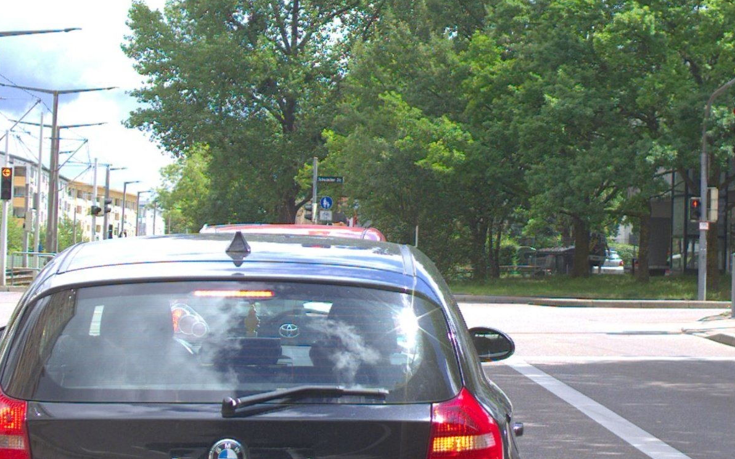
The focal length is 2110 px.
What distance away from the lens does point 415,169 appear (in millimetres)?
70306

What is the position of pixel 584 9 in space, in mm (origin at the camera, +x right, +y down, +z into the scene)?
(6152, -6203, 60060)

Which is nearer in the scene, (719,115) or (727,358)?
(727,358)

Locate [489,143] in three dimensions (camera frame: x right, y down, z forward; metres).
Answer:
(3.71, -2.58, 63.98)

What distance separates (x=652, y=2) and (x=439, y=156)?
48.4 feet

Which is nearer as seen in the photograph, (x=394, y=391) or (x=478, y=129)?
(x=394, y=391)

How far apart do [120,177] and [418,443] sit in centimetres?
6194

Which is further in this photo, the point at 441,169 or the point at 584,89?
the point at 441,169

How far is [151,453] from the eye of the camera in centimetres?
530

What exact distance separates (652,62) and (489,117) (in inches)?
536

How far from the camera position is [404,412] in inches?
217

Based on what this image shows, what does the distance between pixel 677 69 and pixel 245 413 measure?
58.3 meters

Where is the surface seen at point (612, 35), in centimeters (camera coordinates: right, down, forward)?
(686, -539, 5921)

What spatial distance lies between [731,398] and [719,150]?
38.3 meters

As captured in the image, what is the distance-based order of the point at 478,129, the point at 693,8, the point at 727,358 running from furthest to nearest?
1. the point at 478,129
2. the point at 693,8
3. the point at 727,358

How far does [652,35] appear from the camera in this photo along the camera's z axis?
57.1 meters

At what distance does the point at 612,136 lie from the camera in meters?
65.2

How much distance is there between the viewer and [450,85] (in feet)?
235

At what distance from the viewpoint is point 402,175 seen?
69298 mm

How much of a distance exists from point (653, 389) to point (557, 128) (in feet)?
131

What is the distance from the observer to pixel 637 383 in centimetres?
1984

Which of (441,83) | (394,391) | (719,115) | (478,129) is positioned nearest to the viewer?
(394,391)

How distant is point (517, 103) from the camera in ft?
210
